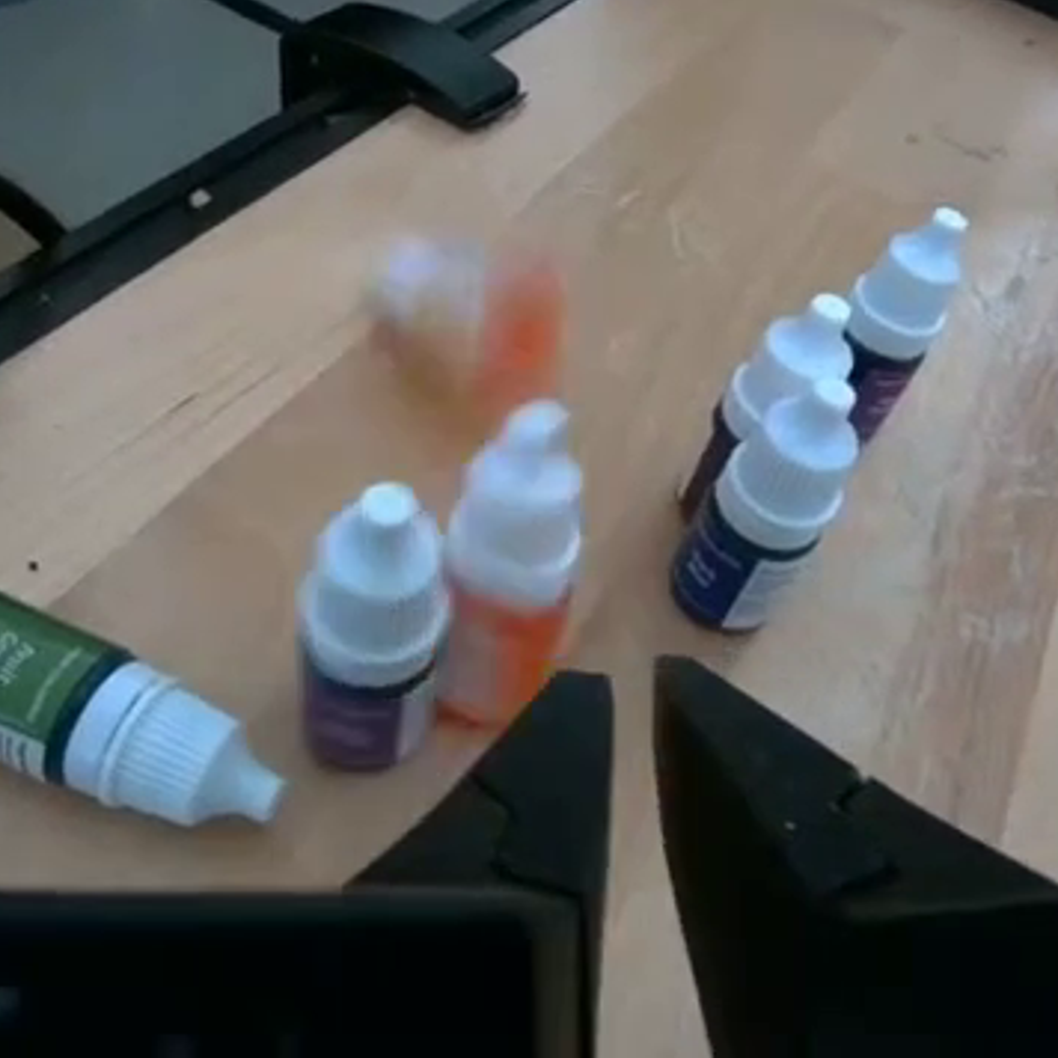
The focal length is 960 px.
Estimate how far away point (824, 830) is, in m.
0.07
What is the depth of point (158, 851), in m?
0.12
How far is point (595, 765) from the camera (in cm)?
7.6
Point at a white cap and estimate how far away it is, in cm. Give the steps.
Pixel: (904, 289)
Endpoints: (882, 355), (930, 218)
Span in the image = √((930 - 882)² + (355 - 218)²) = 145 px
Actual span ≈ 2.5 cm
Depth = focal length · actual span / span in the image = 960 · 2.5 / 145 = 16.6 cm
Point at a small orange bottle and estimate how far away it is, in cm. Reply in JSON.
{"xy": [515, 536], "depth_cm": 11.3}
